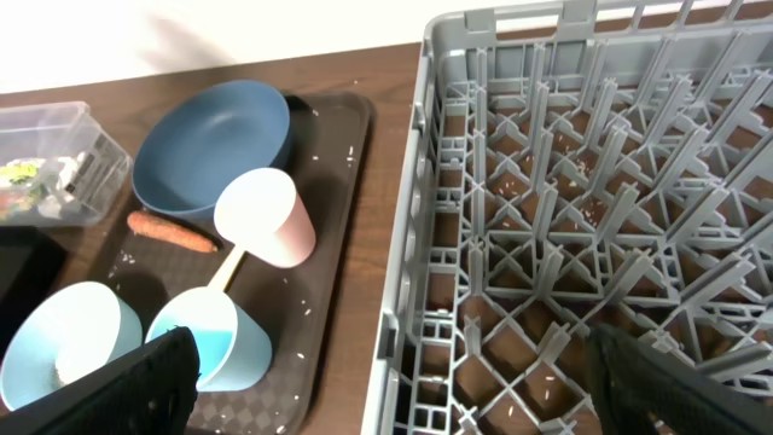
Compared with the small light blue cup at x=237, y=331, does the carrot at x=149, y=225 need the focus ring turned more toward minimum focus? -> no
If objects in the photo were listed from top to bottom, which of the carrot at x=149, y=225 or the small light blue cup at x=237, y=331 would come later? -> the small light blue cup
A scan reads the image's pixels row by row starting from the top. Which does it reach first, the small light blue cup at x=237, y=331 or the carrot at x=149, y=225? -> the carrot
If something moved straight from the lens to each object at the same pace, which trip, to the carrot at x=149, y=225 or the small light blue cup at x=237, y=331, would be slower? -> the carrot
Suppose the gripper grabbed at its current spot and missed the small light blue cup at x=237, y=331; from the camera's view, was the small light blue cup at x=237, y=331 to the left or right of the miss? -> left
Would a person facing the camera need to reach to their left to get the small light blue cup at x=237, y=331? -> no
